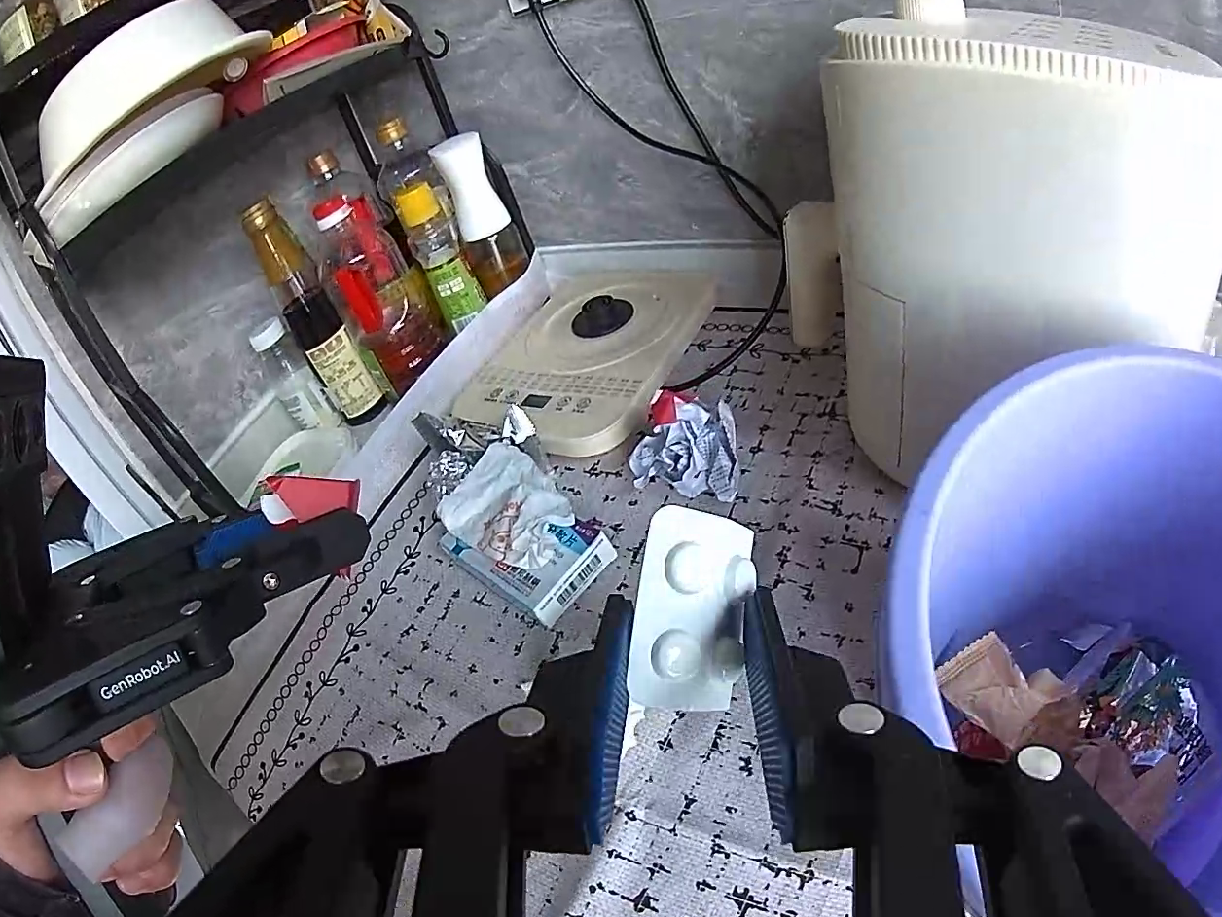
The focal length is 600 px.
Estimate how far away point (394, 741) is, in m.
0.295
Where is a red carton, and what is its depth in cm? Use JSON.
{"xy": [310, 491], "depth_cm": 16.8}
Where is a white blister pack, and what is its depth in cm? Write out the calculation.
Position in the image: (695, 615)
Edges: (676, 710), (707, 513)
Size in pixels = sqrt((707 - 676)^2 + (710 - 513)^2) = 199 px
Real size: about 4.5 cm
Distance = focal length * real size / size in pixels = 600 * 4.5 / 199 = 13.6 cm
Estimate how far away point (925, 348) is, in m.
0.258
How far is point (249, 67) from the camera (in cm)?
29.9
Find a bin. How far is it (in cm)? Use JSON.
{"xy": [1171, 411], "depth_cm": 15.7}
